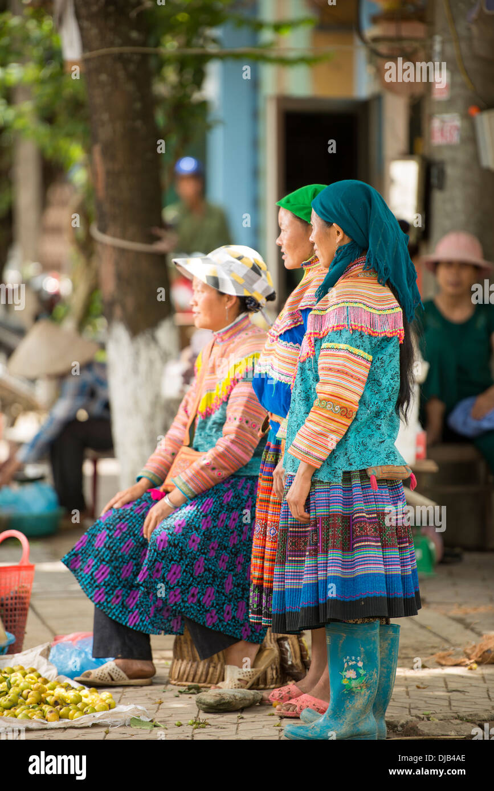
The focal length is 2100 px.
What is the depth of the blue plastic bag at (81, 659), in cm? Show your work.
Endpoints: (49, 655), (110, 659)
Actual size ≈ 25.3 cm
Size in the image = √((110 − 49)² + (659 − 655)²) = 61 px
Depth = focal length × actual size ÷ size in the image = 2100 × 25.3 ÷ 61 = 871.0 cm
